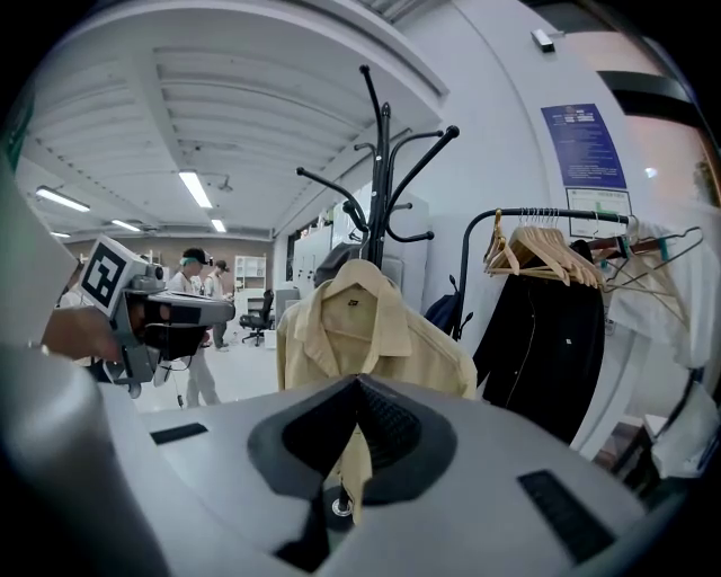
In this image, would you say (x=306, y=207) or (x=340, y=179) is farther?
(x=306, y=207)

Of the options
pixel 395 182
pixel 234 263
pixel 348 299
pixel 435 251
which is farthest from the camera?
pixel 234 263

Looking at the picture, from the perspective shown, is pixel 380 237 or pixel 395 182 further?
pixel 395 182

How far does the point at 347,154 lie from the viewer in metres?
1.512

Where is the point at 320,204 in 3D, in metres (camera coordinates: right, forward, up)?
(-0.633, 2.536, 1.390)

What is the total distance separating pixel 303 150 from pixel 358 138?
2.173ft

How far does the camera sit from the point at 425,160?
245 mm

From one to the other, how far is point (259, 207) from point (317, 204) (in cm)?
167.0

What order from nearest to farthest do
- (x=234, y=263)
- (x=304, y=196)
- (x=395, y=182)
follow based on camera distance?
(x=395, y=182), (x=304, y=196), (x=234, y=263)

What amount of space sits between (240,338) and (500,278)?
13.960ft

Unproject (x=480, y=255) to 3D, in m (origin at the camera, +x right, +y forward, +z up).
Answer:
(0.582, 0.712, 0.171)

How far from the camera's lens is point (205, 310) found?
0.478ft

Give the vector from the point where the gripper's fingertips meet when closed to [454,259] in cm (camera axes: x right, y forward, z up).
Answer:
(49.9, 70.3, 21.3)

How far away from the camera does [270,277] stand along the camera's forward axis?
16.312 feet

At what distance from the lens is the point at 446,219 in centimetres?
83.8

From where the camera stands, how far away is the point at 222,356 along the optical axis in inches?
90.48

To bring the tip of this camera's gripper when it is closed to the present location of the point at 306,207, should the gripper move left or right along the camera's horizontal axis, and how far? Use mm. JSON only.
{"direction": "left", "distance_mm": 905}

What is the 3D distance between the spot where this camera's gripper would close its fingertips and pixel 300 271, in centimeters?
152.9

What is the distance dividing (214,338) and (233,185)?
265.2cm

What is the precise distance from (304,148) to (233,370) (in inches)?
118.18

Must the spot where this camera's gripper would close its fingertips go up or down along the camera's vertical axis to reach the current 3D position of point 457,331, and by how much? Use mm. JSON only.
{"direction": "down", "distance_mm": 103}

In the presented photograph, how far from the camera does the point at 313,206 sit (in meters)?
2.640

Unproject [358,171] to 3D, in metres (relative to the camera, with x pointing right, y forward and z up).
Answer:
(-0.009, 1.529, 1.212)

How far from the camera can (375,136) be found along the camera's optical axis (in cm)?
116.7

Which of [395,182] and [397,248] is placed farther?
[395,182]

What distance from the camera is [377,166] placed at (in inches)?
13.34

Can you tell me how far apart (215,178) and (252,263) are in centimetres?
356.7
